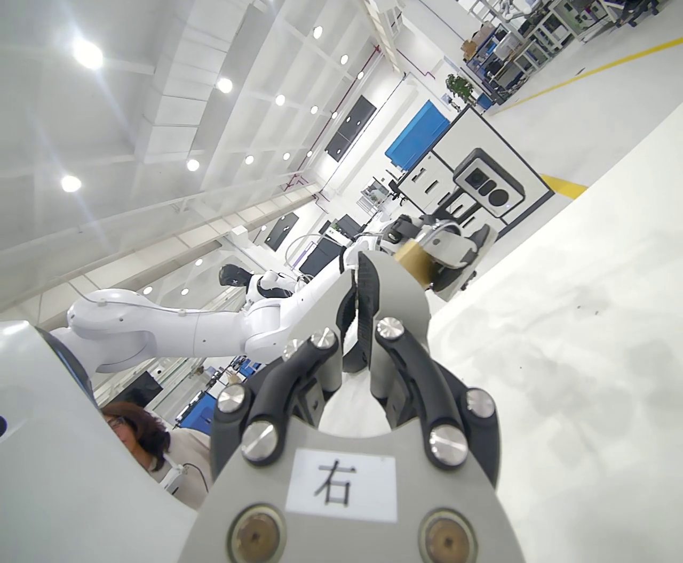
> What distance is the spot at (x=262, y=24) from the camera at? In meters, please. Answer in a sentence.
The distance between the lens and the spot at (x=262, y=24) is 3.264 meters.
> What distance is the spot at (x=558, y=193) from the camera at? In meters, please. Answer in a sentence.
The distance between the lens and the spot at (x=558, y=193) is 1.835 meters.
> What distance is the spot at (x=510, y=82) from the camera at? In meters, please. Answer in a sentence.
The distance between the lens and the spot at (x=510, y=82) is 4.854 meters.
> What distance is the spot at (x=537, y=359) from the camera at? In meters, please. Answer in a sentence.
The distance between the lens and the spot at (x=537, y=359) is 0.288 meters.
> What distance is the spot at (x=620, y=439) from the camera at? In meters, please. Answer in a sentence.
The distance between the lens and the spot at (x=620, y=439) is 0.176 meters.
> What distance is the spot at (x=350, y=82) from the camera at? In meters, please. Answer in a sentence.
The distance between the lens and the spot at (x=350, y=82) is 5.854 meters.
